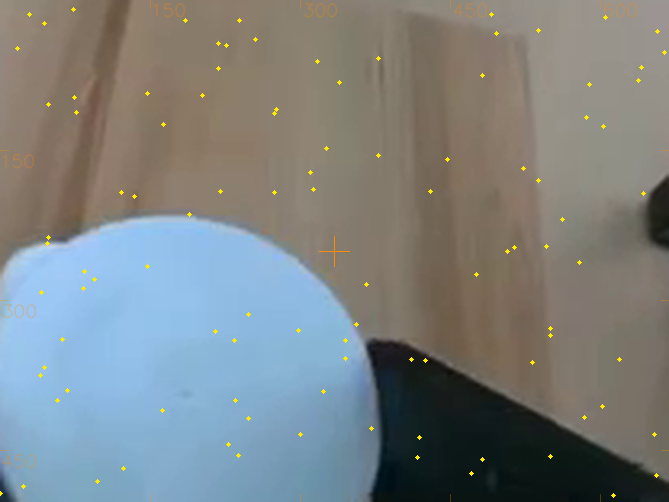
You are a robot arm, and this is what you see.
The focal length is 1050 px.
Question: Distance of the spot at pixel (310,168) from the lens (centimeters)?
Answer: 22.0 centimeters

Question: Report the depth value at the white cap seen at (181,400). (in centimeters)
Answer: 9.7 centimeters

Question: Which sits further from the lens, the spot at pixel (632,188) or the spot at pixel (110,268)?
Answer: the spot at pixel (632,188)

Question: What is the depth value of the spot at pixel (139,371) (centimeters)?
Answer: 9.7 centimeters

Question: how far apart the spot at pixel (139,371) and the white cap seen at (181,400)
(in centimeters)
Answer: 0.5 centimeters

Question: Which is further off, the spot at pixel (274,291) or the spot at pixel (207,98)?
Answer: the spot at pixel (207,98)

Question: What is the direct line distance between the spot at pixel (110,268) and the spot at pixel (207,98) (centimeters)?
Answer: 12.4 centimeters

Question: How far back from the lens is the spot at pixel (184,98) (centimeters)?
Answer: 21.9 centimeters

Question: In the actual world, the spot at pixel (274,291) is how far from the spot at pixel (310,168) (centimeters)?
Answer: 11.6 centimeters

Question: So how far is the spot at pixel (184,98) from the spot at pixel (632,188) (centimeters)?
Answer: 9.9 centimeters

